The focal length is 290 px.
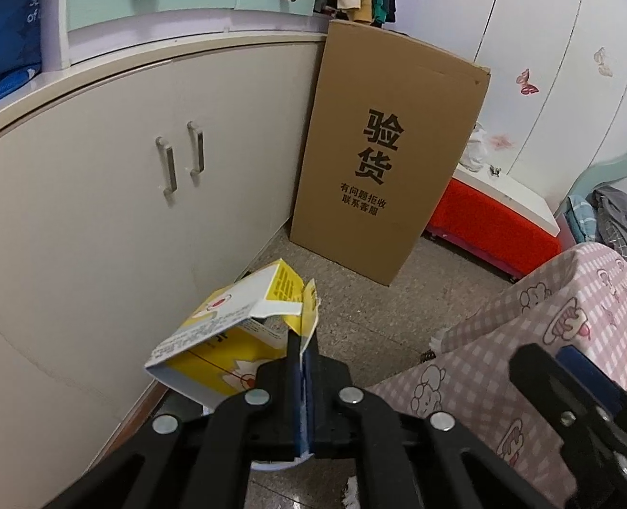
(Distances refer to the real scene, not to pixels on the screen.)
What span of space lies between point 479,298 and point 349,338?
0.669 m

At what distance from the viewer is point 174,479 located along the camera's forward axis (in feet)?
0.161

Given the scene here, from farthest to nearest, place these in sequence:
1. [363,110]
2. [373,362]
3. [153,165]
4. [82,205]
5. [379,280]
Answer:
[379,280] > [373,362] > [363,110] > [153,165] > [82,205]

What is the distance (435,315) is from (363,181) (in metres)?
0.577

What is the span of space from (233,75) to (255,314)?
49.3 cm

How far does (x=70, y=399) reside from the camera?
0.340m

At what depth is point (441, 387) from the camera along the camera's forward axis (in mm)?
308

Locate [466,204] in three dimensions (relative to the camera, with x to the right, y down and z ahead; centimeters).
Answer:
(64.4, -21.2, 110.8)

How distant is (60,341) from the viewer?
0.301 meters

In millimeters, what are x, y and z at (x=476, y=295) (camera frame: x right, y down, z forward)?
(725, 175, 1156)

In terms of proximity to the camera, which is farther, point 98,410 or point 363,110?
point 363,110

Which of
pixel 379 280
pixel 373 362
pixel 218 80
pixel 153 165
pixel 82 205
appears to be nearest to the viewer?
pixel 82 205

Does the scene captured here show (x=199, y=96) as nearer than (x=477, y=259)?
Yes

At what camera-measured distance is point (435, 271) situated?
47.30 inches

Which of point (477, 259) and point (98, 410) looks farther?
point (477, 259)

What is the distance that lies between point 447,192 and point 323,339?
2.534ft

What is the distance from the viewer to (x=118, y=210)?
0.349 meters

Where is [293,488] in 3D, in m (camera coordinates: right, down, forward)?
(-0.040, 0.587, 0.564)

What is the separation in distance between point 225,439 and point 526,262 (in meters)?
1.484

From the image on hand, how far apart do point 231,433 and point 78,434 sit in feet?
2.117

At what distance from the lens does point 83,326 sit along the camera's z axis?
0.345 meters

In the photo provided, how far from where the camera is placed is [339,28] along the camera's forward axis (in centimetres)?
58.3

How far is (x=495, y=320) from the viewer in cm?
37.9
